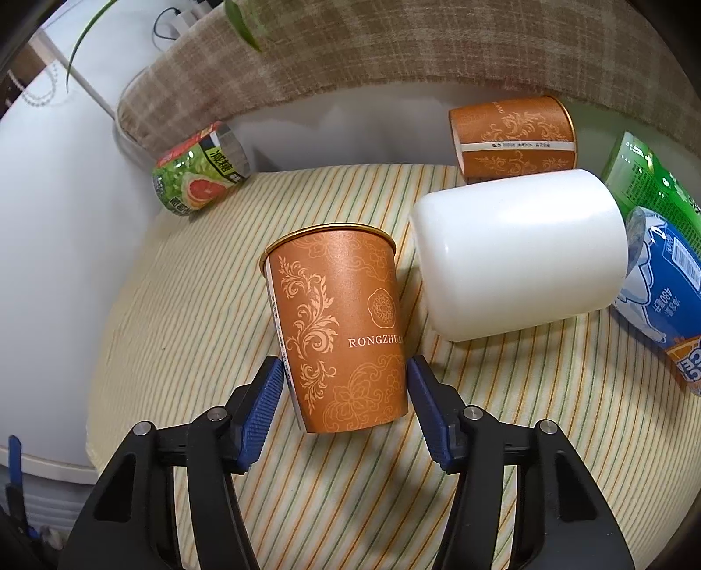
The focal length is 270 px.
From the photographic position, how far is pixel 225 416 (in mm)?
74

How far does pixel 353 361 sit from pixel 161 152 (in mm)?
458

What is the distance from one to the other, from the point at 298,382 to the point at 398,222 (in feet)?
0.423

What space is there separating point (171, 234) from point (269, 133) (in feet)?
0.581

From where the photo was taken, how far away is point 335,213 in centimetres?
20.4

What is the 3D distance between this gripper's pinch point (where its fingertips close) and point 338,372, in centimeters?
3.5

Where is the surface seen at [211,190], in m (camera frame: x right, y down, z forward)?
(-0.145, -0.108, 0.251)

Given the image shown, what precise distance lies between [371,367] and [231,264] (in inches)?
6.83

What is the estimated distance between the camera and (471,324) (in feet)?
0.321

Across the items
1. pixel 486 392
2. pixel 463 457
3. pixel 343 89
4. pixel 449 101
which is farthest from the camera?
pixel 343 89

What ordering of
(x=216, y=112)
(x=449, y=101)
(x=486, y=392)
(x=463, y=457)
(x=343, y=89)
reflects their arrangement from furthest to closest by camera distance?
(x=216, y=112) > (x=343, y=89) > (x=449, y=101) > (x=486, y=392) > (x=463, y=457)

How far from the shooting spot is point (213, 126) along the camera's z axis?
0.724 feet

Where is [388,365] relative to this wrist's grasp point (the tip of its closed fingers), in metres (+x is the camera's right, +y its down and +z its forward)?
(0.016, -0.008, -0.029)

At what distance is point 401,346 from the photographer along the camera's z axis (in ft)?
0.361

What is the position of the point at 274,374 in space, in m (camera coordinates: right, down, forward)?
(-0.029, 0.034, 0.104)

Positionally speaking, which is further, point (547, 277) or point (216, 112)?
point (216, 112)

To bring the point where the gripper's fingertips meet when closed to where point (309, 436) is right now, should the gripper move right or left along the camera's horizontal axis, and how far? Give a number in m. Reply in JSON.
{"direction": "left", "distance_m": 0.022}

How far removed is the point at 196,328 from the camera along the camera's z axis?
0.675 ft

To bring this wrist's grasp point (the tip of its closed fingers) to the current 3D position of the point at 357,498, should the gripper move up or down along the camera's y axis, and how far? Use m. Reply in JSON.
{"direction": "down", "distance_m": 0.079}

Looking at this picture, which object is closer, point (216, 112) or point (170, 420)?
point (170, 420)

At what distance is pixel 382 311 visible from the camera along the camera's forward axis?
105mm

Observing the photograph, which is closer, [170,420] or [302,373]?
[302,373]

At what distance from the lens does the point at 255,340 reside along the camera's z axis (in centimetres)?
18.1

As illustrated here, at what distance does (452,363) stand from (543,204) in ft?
0.303

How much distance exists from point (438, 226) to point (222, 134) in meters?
0.257

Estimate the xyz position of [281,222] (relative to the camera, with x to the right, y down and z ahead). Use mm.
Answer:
(-54, -58, 221)

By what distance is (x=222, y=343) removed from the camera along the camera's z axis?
19.0cm
